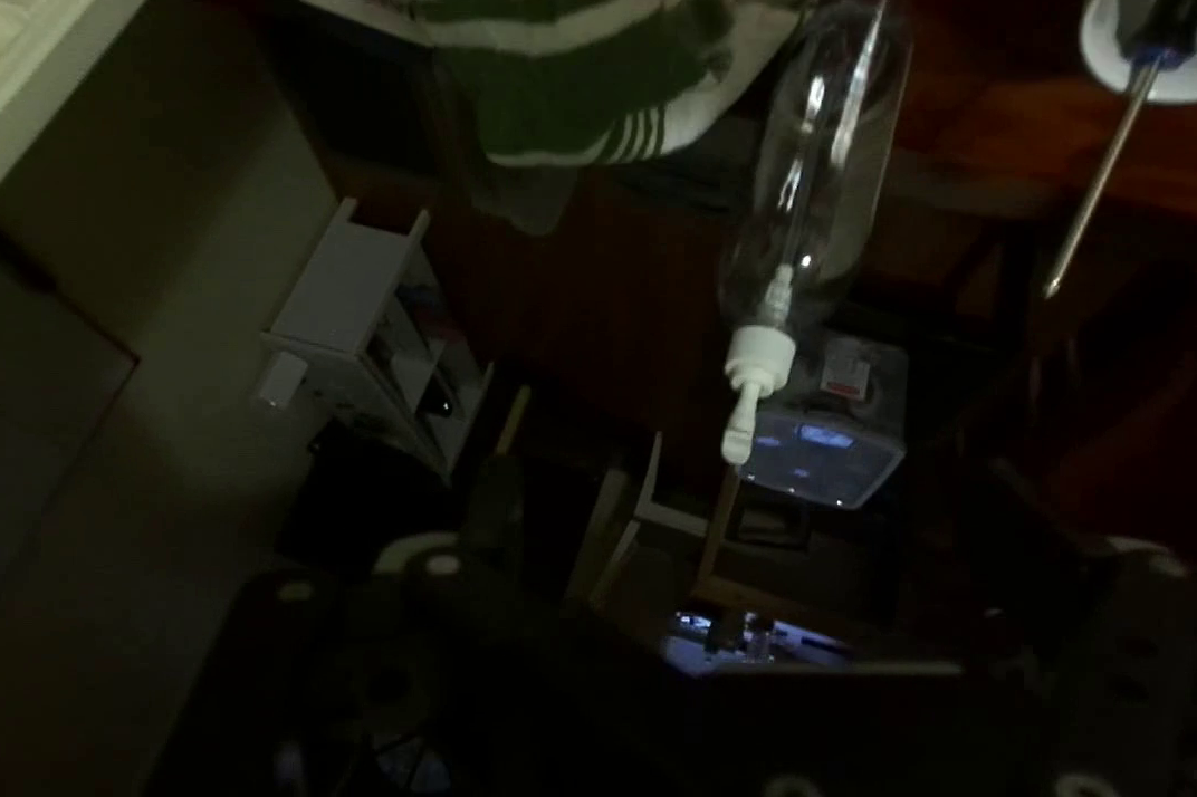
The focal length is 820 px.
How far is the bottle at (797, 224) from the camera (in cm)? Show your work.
Physical size: about 6.1 cm
Endpoints: (750, 210), (864, 245)
Size in the image = sqrt((864 - 750)^2 + (245 - 210)^2) = 119 px
Distance = focal length * physical size / size in the image = 820 * 6.1 / 119 = 42.0 cm
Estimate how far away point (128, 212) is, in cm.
193.9
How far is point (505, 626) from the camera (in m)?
0.096
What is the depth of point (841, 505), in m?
2.058
